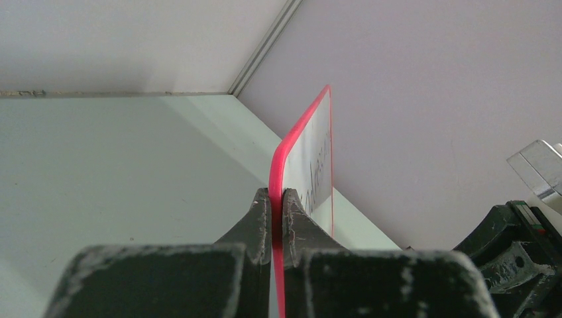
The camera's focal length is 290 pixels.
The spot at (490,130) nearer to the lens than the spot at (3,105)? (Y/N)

N

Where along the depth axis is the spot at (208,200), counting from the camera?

around 18.0 inches

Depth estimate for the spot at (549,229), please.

around 7.7 inches

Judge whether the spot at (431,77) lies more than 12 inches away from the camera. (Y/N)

Y

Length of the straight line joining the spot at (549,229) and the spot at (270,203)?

around 8.1 inches

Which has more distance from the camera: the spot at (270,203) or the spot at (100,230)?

the spot at (100,230)

